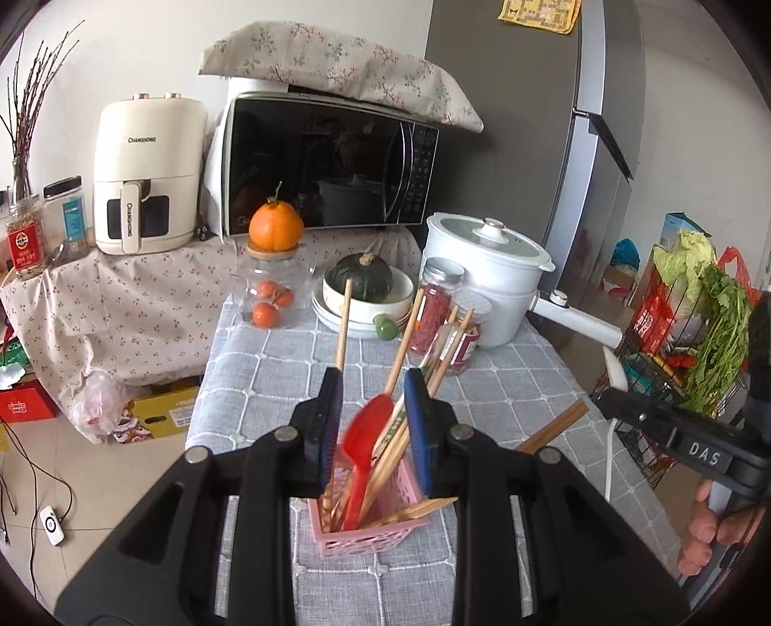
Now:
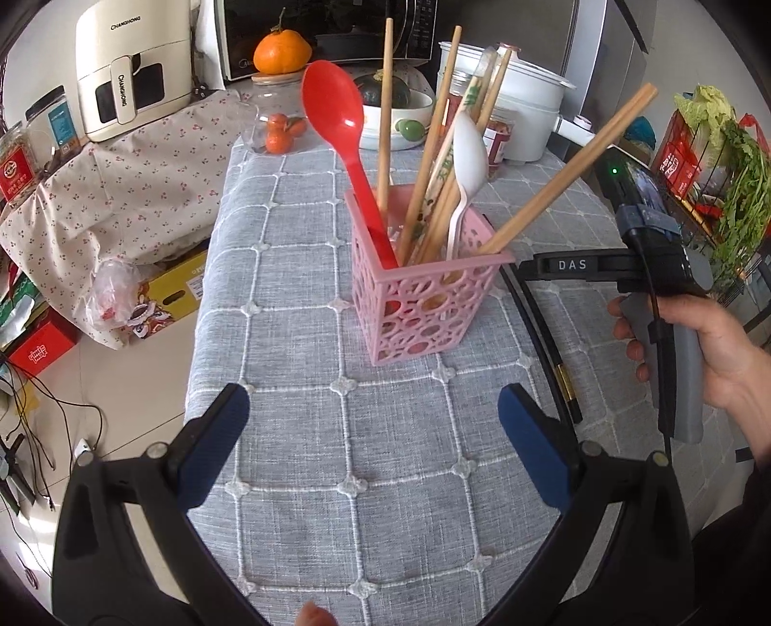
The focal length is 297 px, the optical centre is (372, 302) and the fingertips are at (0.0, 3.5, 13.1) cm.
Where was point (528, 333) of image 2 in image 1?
[461, 536]
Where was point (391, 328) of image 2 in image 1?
[333, 548]
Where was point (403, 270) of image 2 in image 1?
[337, 534]
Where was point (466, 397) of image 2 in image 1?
[394, 586]
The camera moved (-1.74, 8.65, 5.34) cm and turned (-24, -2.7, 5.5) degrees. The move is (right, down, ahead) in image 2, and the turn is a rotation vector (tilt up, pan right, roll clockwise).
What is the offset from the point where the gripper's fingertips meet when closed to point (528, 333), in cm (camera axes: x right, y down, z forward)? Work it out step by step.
Same point in image 1: (461, 536)
Lens distortion: too large to triangulate
Estimated depth ≈ 22.8 cm
Right of the camera ≈ 13.3 cm
Down from the camera ≈ 2.6 cm
From the fingertips = (right, down, depth) − fingertips = (13.3, 2.6, 22.8) − (0.0, 3.5, 13.1) = (13.3, -0.9, 9.7) cm
Between the fingers? no
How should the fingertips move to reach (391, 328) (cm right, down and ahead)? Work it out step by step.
Same point in image 1: (333, 548)
Lens distortion: too large to triangulate
Estimated depth ≈ 17.0 cm
Right of the camera = (x − centre x) × depth / focal length = (391 − 372) × 17.0 / 297 = 1.1 cm
Down from the camera = (y − centre y) × depth / focal length = (328 − 302) × 17.0 / 297 = 1.5 cm
From the fingertips = (right, down, depth) − fingertips = (1.1, 1.5, 17.0) − (0.0, 3.5, 13.1) = (1.1, -2.0, 3.9) cm
Between the fingers? no
